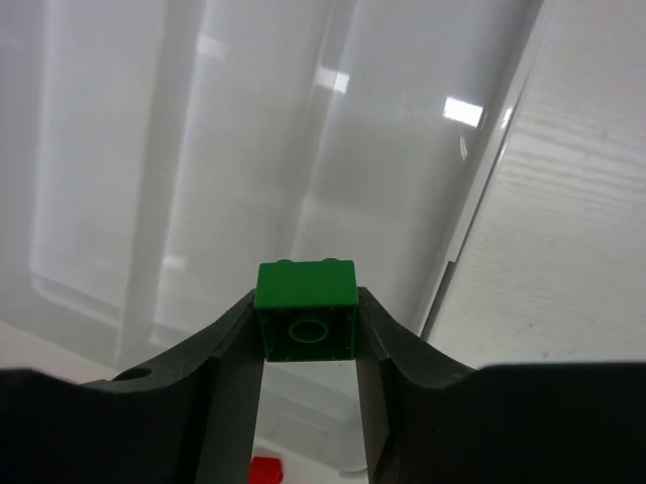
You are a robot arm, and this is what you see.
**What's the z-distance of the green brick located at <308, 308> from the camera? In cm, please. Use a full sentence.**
In this image, the depth of the green brick located at <308, 308> is roughly 12.0 cm.

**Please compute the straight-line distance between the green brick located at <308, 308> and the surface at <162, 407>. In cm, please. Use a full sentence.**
A straight line from the green brick located at <308, 308> to the surface at <162, 407> would be 6.9 cm long.

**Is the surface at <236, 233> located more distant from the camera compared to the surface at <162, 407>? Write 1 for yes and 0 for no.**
1

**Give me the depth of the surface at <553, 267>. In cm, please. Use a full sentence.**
Looking through the camera, the surface at <553, 267> is about 20.4 cm away.

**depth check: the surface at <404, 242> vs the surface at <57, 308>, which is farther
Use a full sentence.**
Ranking the surface at <404, 242> and the surface at <57, 308> by depth, the farther comes out as the surface at <57, 308>.

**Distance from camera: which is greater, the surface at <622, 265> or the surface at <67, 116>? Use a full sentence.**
Given the surface at <622, 265> and the surface at <67, 116>, the farther one from the lens is the surface at <67, 116>.

